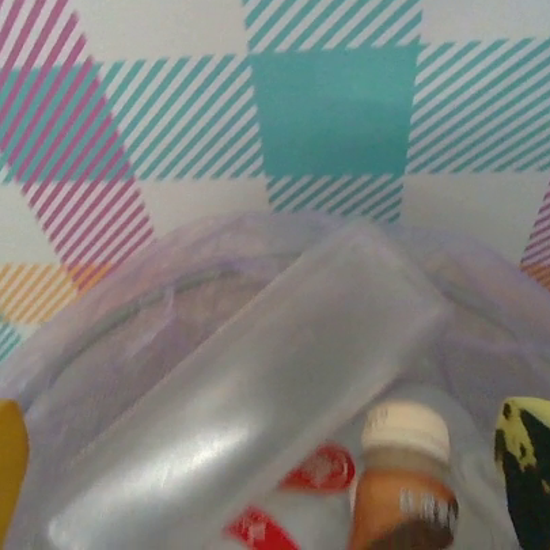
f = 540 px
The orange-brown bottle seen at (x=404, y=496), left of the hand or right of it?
Right.
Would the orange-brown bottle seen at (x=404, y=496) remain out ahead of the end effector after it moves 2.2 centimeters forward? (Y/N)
Y.
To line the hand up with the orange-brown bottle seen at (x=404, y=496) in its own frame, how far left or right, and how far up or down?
5.0 centimeters right and 9.0 centimeters down.
